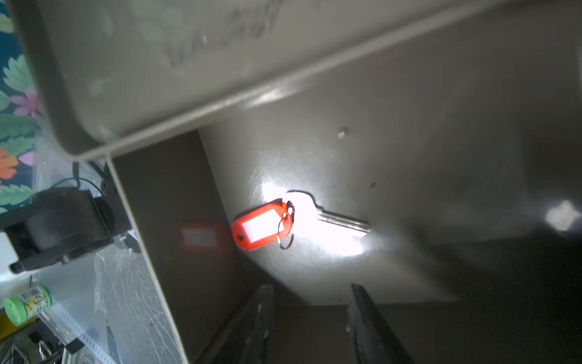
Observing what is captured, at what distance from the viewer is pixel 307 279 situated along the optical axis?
0.464 ft

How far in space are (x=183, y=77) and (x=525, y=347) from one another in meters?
0.170

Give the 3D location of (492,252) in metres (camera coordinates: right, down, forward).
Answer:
(0.097, 0.032, 0.100)

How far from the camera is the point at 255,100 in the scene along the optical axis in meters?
0.064

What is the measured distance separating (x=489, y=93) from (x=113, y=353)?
2.705 ft

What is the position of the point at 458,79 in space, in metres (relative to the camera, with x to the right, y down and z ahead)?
(0.073, -0.042, 0.089)

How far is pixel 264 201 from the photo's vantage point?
0.139 metres

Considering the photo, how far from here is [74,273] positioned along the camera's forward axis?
1.836 feet

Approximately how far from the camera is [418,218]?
10.8cm

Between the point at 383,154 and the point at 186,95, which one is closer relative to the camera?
the point at 186,95

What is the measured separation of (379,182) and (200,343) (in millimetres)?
125

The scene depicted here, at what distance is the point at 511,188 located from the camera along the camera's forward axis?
0.300ft

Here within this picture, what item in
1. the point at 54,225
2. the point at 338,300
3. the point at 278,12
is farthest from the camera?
the point at 54,225

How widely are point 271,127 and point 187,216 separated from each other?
0.067m

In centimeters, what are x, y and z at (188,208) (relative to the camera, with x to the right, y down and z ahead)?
(-5.8, 1.4, 12.8)

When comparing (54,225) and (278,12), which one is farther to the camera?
(54,225)

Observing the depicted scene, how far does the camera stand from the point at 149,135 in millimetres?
73

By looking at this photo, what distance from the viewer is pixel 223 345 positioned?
6.5 cm

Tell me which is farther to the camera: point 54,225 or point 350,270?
point 54,225

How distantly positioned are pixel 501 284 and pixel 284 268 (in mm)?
116

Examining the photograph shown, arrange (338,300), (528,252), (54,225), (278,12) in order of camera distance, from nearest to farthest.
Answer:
(278,12)
(528,252)
(338,300)
(54,225)

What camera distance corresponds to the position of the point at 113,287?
0.510 meters

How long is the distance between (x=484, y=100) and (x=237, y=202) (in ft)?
0.457
